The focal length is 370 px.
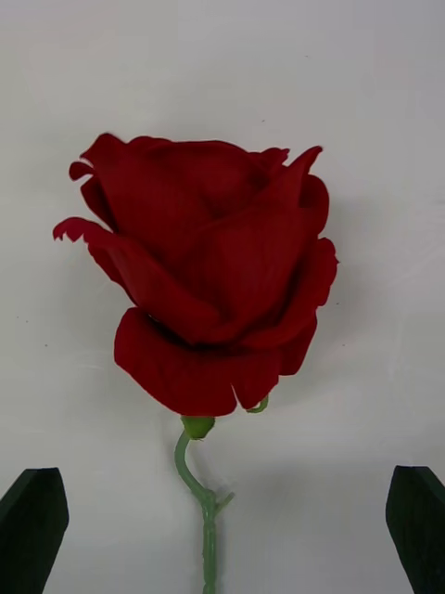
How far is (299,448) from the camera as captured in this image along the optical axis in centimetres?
15.2

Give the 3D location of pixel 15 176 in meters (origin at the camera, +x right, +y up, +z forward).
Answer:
(-0.084, 0.050, 0.150)

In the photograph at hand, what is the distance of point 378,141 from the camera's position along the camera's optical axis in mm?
140

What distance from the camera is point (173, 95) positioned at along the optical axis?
0.143 meters

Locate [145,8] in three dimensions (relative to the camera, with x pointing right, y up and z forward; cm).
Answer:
(-2.8, 11.3, 14.1)

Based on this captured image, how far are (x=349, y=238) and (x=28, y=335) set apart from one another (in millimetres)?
140

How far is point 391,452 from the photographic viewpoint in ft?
0.491

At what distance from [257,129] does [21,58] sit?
0.326 feet

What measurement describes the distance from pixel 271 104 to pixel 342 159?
0.115 ft

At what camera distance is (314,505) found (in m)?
0.154

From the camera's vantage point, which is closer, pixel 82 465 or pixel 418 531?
pixel 418 531

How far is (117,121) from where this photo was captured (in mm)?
145

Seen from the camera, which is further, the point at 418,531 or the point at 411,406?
the point at 411,406

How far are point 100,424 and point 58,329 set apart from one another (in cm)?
4.5

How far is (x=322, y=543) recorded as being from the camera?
155 mm

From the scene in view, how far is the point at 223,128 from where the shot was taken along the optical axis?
14.3 centimetres

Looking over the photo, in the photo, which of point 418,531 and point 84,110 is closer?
point 418,531
